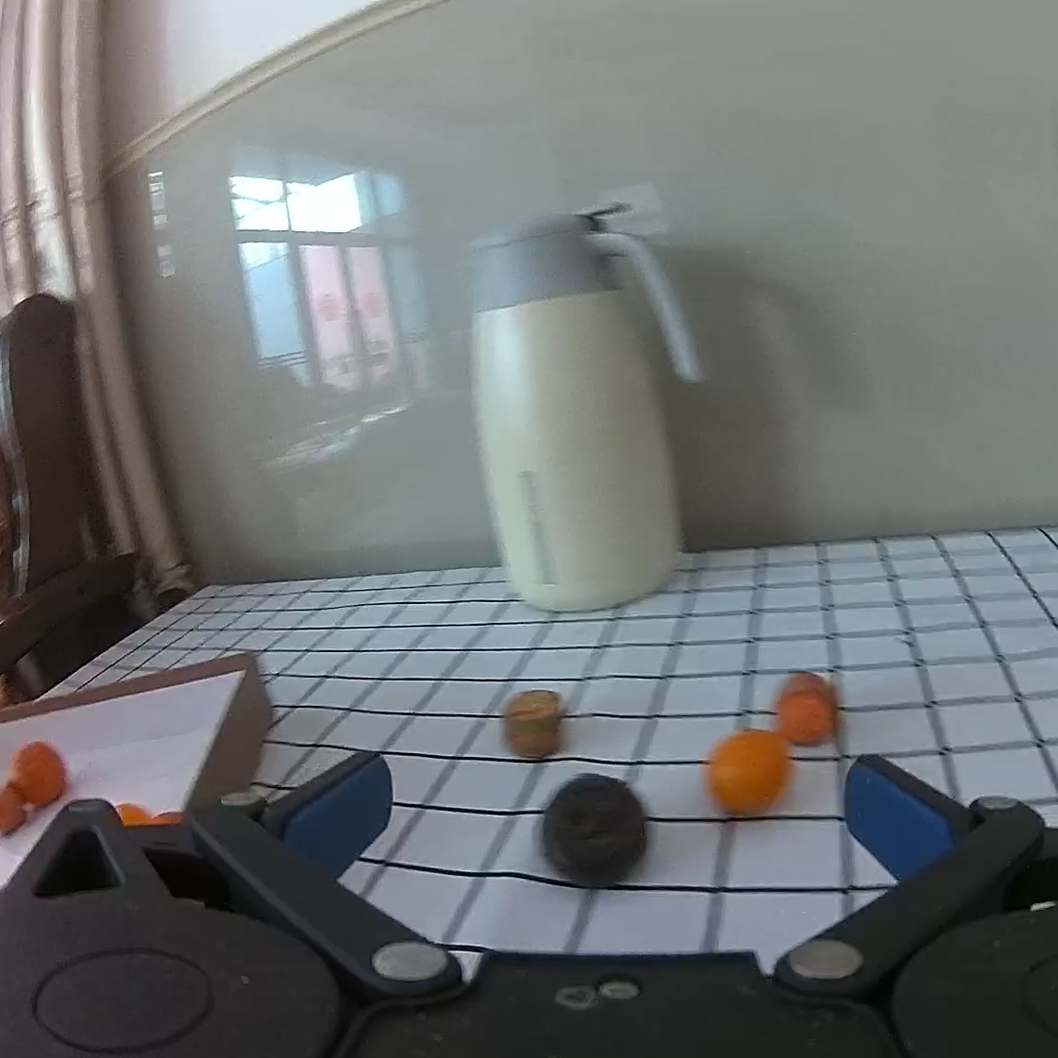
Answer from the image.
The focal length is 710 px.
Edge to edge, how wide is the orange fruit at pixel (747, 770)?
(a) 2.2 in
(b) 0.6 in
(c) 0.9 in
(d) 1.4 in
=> (d) 1.4 in
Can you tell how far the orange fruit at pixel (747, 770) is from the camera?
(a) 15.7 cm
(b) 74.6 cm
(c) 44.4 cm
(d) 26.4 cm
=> (d) 26.4 cm
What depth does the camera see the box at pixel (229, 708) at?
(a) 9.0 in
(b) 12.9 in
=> (b) 12.9 in
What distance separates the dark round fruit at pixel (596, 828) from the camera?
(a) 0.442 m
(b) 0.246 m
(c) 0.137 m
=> (b) 0.246 m
